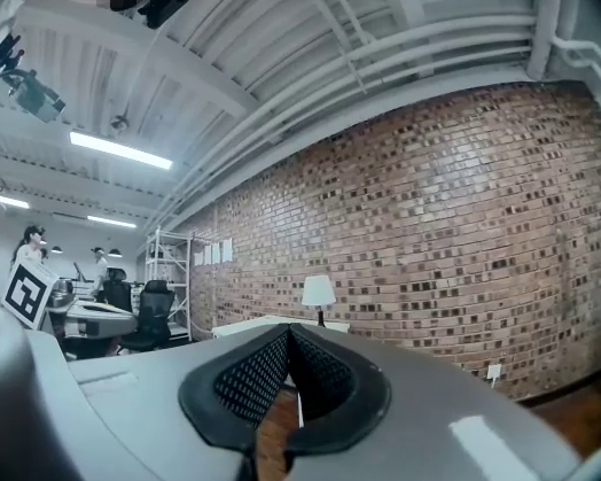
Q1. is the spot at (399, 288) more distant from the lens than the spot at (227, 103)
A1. no

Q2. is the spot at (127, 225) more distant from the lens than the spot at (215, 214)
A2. yes

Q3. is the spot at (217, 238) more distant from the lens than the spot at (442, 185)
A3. yes

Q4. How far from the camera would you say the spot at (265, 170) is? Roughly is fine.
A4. approximately 2.0 m

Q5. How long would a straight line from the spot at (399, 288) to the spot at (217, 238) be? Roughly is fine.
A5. approximately 2.3 m

